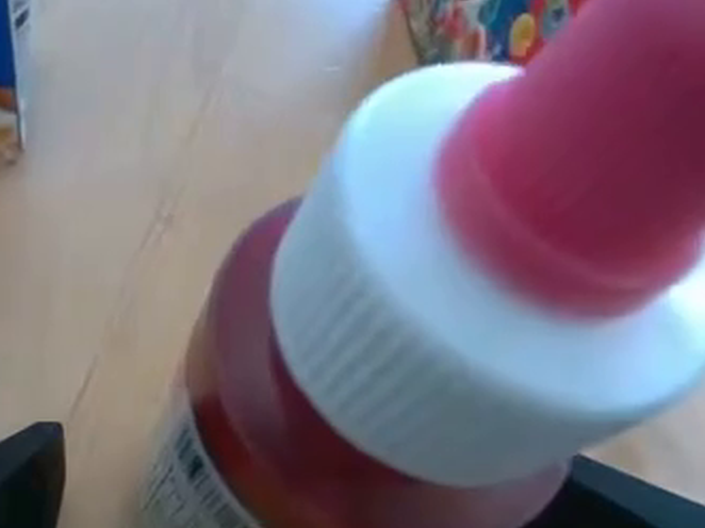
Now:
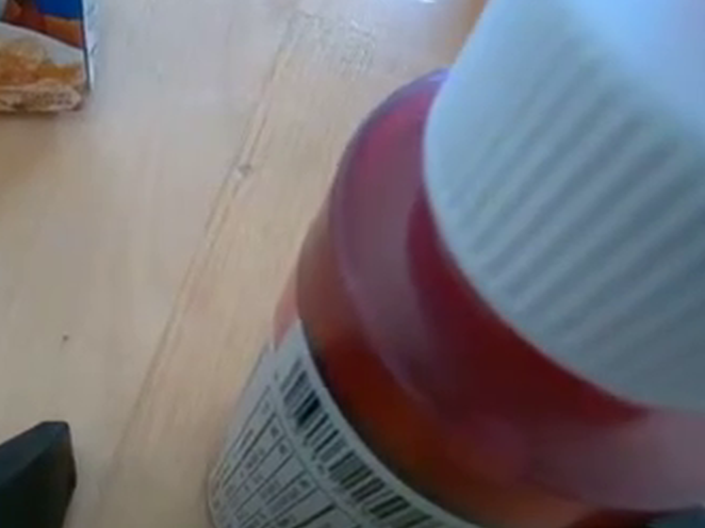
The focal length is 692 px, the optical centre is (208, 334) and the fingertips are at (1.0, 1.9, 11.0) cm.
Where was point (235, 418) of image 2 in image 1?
[146, 460]
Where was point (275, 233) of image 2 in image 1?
[192, 284]
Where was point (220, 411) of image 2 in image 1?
[138, 447]
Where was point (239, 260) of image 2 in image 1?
[159, 308]
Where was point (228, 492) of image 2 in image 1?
[139, 527]
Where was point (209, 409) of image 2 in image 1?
[129, 443]
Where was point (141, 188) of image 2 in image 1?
[69, 237]
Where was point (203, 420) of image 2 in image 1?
[123, 453]
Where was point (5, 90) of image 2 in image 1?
out of view
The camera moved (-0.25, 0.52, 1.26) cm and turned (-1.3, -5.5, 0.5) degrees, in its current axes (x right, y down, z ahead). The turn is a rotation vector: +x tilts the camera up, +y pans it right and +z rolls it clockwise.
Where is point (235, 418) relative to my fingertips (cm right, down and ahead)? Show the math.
Match in image 1: (146, 460)
Lens distortion: small
Corrected for the turn = (146, 460) rotated by (1.3, 5.5, -0.5) degrees = (214, 444)
Shift in y = 444 − 418 = 26 px
Pixels from centre = 444 − 334 = 110 px
Depth = (focal length × move down − pixels from centre × move ahead) ÷ shift = (692 × 0.52 − 110 × 1.26) ÷ 26 = (359.84 − 138.6) ÷ 26 = 221.24 ÷ 26 = 8.5 cm
Right of the camera = (x − centre x) × depth ÷ focal length = (235 − 208) × 8.5 ÷ 692 = 0.3 cm
Down from the camera = (y − centre y) × depth ÷ focal length = (418 − 334) × 8.5 ÷ 692 = 1.0 cm
From the fingertips = (right, down, depth) − fingertips = (0.3, 1.0, 8.5) − (1.0, 1.9, 11.0) = (-0.7, -0.9, -2.5) cm
Between the fingers? maybe
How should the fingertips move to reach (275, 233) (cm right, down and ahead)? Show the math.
Match in image 1: (192, 284)
Lens distortion: small
Corrected for the turn = (192, 284) rotated by (1.3, 5.5, -0.5) degrees = (258, 268)
Shift in y = 268 − 233 = 35 px
Pixels from centre = 268 − 334 = -66 px
Depth = (focal length × move down − pixels from centre × move ahead) ÷ shift = (692 × 0.52 − (-66) × 1.26) ÷ 35 = (359.84 − (-83.16)) ÷ 35 = 443 ÷ 35 = 12.7 cm
Right of the camera = (x − centre x) × depth ÷ focal length = (275 − 208) × 12.7 ÷ 692 = 1.2 cm
Down from the camera = (y − centre y) × depth ÷ focal length = (233 − 334) × 12.7 ÷ 692 = -1.9 cm
From the fingertips = (right, down, depth) − fingertips = (1.2, -1.9, 12.7) − (1.0, 1.9, 11.0) = (0.2, -3.8, 1.7) cm
Between the fingers? no
